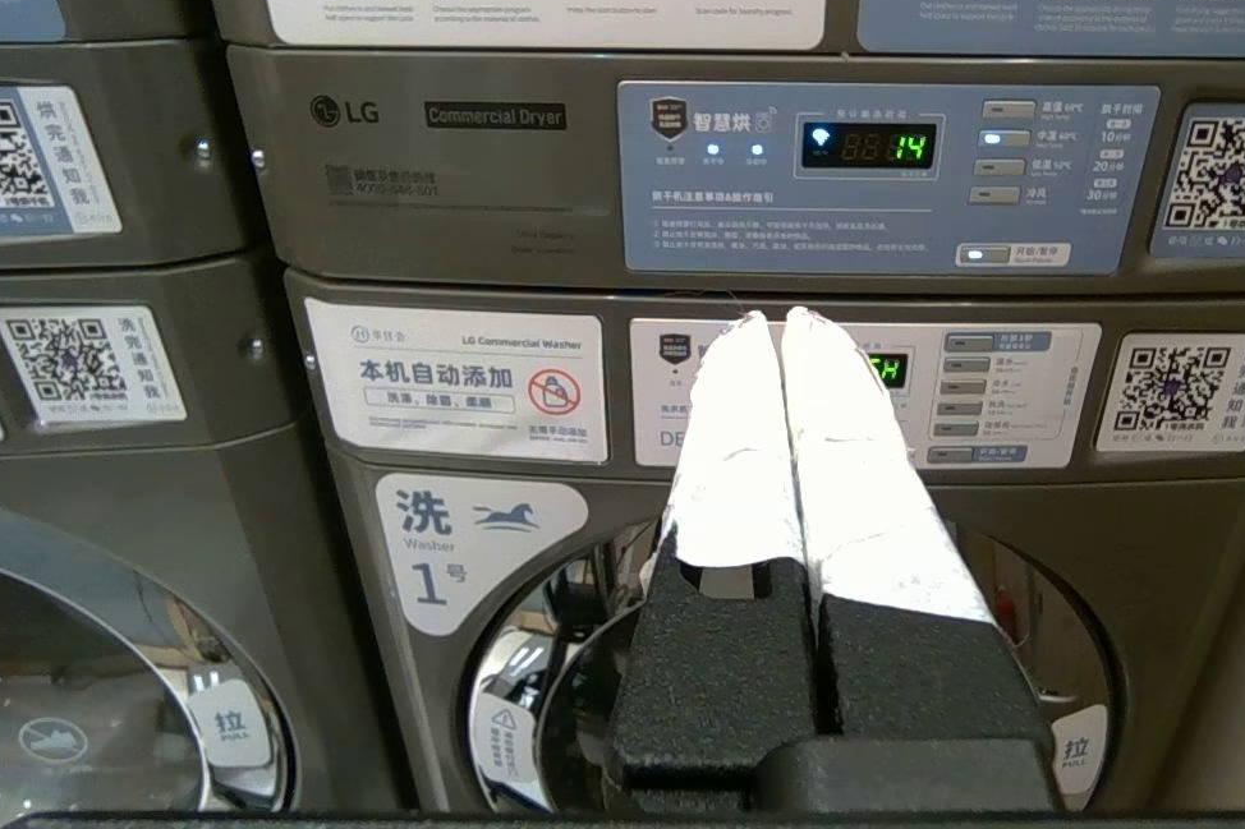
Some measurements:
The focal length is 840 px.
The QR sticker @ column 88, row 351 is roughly 9.6 centimeters across.
